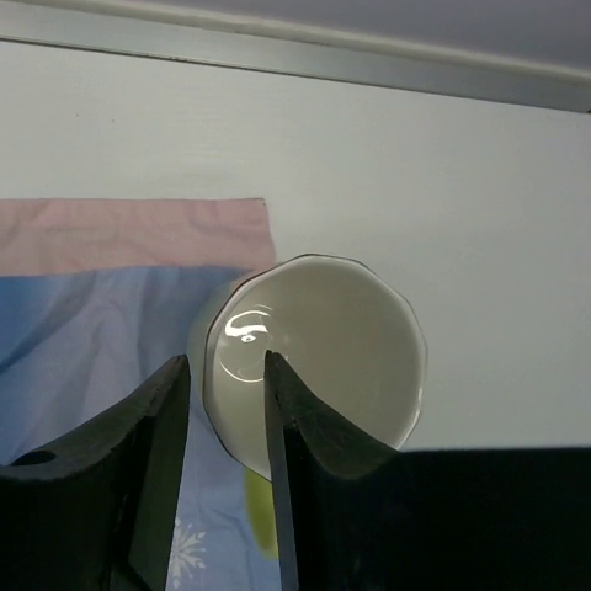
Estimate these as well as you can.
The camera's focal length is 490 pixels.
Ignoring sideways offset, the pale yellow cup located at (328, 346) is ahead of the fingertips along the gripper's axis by 0.05 metres.
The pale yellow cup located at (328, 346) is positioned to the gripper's right.
